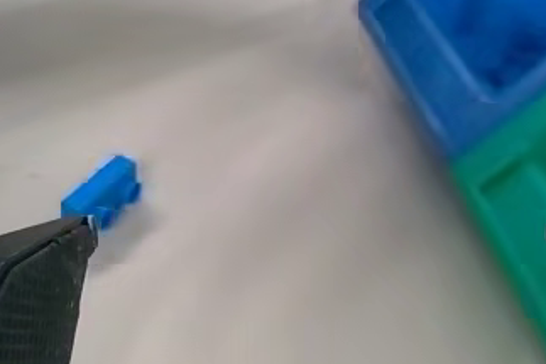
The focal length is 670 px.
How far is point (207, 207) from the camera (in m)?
0.261
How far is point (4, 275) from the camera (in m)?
0.072
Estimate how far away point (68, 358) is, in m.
0.090
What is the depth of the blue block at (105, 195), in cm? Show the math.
Physical size ≈ 1.8 cm
Edges: (88, 176), (120, 213)
Apparent size = √((120 − 88)² + (213 − 176)²) = 49 px
Depth = focal length × physical size ÷ apparent size = 670 × 1.8 ÷ 49 = 24.6 cm
